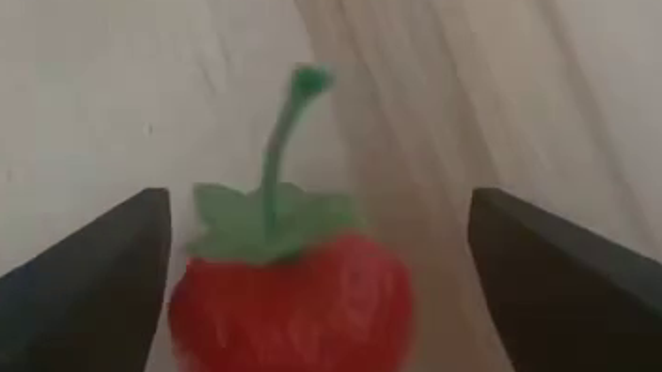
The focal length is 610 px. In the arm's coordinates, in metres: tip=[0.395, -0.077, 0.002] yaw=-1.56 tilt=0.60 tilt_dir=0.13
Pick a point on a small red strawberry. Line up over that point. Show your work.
Small red strawberry: at (286, 314)
Where the gripper would land: (330, 206)
Error right in the image ≈ -0.007 m
Error up in the image ≈ -0.017 m
Image right, in the arm's axes = (cos(yaw), sin(yaw)) = (cos(-1.56), sin(-1.56)) = (0.011, -1.000)
Image up, in the arm's axes = (-sin(yaw), cos(yaw)) = (1.000, 0.011)
Move = error right · image right + error up · image up = -0.007 · (0.011, -1.000) + (-0.017) · (1.000, 0.011) = (-0.017, 0.007) m
Target = tip + move = (0.395, -0.077) + (-0.017, 0.007) = (0.378, -0.070) m
Distance to move = √((-0.017)² + 0.007²) = 0.018 m
Lined up before moving (within 0.02 m)? 0.018 < 0.02, so yes
